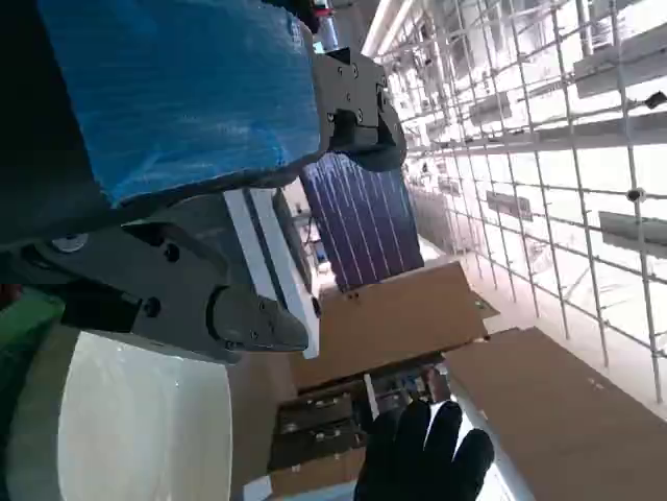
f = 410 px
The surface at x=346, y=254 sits 169 centimetres from the camera.
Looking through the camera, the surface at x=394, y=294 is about 468 centimetres away.
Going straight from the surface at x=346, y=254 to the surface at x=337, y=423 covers 173 centimetres.
